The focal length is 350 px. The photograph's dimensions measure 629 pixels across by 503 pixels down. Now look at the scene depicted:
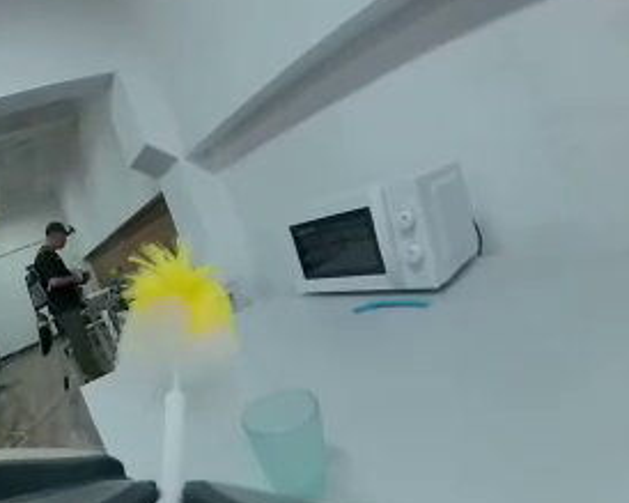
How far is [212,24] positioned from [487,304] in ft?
4.736

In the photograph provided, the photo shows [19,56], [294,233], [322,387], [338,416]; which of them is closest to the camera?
[338,416]

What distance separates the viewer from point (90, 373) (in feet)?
8.690

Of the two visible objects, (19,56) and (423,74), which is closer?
(423,74)

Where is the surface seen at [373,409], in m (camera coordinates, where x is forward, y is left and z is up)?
(0.449, -0.086, -0.201)

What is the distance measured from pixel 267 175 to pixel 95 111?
2.275m

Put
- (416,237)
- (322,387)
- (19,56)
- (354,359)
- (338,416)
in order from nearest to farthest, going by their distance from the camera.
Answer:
(338,416)
(322,387)
(354,359)
(416,237)
(19,56)

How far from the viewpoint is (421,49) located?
104.0 cm

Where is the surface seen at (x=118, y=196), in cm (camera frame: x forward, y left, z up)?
(308.7, 188.9, 61.8)

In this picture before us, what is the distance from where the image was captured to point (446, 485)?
300 mm

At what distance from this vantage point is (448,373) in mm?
495

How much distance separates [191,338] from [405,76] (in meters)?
1.169

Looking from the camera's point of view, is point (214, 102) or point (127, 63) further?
point (127, 63)

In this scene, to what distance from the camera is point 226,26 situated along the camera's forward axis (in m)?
1.319

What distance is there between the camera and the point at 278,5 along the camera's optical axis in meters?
1.128

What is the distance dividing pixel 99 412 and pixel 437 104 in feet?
3.972

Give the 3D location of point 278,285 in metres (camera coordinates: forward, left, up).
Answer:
(1.901, 0.186, -0.184)

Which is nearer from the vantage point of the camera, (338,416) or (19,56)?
(338,416)

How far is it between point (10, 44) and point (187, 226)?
153.4cm

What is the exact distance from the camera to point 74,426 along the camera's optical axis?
1.824m

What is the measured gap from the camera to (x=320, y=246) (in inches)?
38.27

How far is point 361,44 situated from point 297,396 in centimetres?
117.0

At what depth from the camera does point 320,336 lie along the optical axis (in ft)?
2.431
